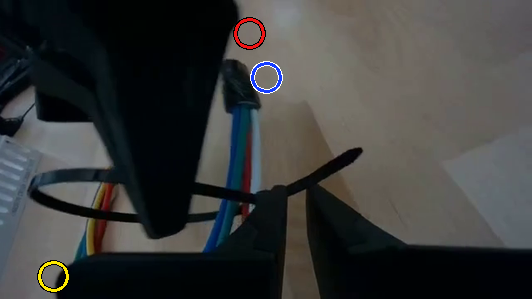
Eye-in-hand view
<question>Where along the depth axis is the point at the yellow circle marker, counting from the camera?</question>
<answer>~209 mm</answer>
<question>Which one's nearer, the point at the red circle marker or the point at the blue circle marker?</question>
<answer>the point at the blue circle marker</answer>
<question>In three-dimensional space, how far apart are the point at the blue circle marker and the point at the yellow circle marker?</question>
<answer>~229 mm</answer>
